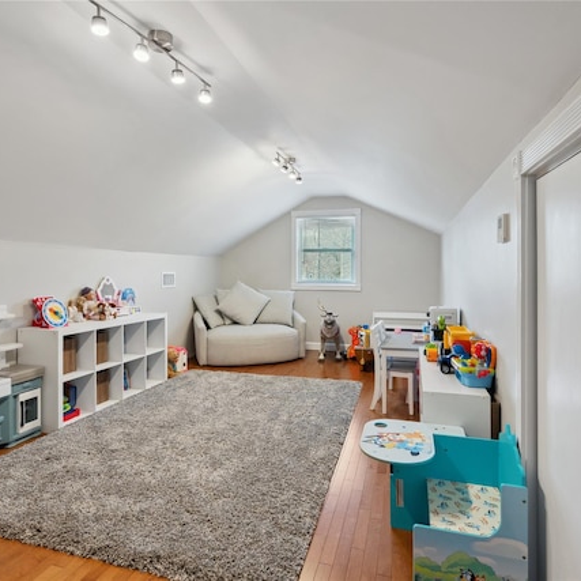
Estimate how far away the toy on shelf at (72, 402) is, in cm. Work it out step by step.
Endpoints: (68, 382), (68, 421)
Physical size ≈ 31.6 cm
Apparent size = 421 − 382 = 39 px
Focal length ≈ 390 px
Distance from the camera = focal length × physical size ÷ apparent size = 390 × 31.6 ÷ 39 = 316.0 cm
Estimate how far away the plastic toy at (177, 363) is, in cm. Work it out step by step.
Endpoints: (172, 345), (173, 377)
Physical size ≈ 36.2 cm
Apparent size = √((173 − 172)² + (377 − 345)²) = 32 px
Distance from the camera = focal length × physical size ÷ apparent size = 390 × 36.2 ÷ 32 = 441.2 cm
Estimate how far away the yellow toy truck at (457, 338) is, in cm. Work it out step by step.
Endpoints: (444, 332), (474, 337)
Physical size ≈ 19.4 cm
Apparent size = √((474 − 444)² + (337 − 332)²) = 30 px
Distance from the camera = focal length × physical size ÷ apparent size = 390 × 19.4 ÷ 30 = 252.2 cm
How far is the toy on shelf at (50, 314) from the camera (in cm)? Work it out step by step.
Endpoints: (33, 312), (68, 312)
Physical size ≈ 28.1 cm
Apparent size = 68 − 33 = 35 px
Distance from the camera = focal length × physical size ÷ apparent size = 390 × 28.1 ÷ 35 = 313.1 cm
